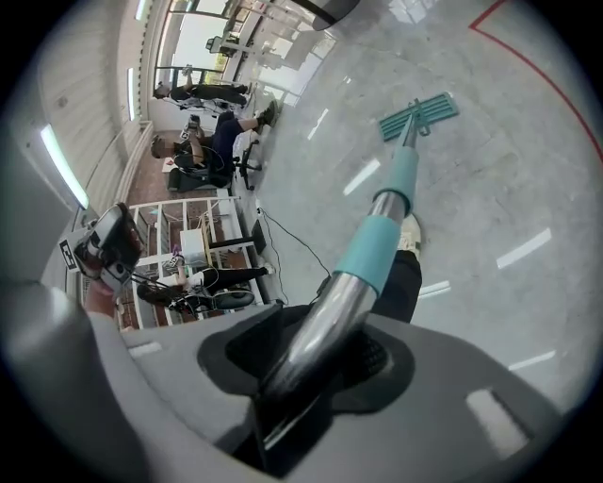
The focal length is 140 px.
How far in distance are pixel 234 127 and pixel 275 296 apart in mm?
1942

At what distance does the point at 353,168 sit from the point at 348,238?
1.208 ft

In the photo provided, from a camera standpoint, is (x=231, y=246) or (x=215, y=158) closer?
(x=215, y=158)

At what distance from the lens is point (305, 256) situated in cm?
109.3

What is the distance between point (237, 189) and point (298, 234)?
6.628 ft

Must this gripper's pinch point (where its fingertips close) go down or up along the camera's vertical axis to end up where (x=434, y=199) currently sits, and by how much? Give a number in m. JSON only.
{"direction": "up", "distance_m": 0.201}

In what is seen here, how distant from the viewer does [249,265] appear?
1.955 m

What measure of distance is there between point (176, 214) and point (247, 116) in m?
2.211

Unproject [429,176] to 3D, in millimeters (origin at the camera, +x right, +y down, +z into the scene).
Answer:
(465, -234, 407)

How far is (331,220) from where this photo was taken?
836 millimetres

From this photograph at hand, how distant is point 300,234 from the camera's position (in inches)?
43.59

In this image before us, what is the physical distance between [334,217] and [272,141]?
3.541ft

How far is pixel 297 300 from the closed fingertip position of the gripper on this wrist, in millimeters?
1310

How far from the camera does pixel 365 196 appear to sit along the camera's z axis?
0.636 meters

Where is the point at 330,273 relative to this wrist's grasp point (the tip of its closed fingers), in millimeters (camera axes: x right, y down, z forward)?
(168, 172, 802)

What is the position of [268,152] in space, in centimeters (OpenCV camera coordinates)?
(-40.1, -92.0, 133.6)

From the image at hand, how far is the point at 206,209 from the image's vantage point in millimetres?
2537

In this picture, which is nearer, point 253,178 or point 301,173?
point 301,173

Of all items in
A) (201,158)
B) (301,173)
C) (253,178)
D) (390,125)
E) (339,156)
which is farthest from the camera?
(253,178)

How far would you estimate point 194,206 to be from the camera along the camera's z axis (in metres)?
2.433

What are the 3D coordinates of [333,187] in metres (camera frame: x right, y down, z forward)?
(0.157, -0.298, 0.779)

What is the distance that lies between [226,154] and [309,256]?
4.440 ft

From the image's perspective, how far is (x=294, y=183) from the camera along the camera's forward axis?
3.478 feet

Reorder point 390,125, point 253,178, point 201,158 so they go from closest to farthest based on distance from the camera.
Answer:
point 390,125, point 201,158, point 253,178

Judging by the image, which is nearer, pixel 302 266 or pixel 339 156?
pixel 339 156

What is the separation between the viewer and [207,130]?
318.2 centimetres

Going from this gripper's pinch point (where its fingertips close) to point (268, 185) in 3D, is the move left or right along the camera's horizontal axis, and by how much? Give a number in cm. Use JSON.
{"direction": "left", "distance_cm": 38.1}
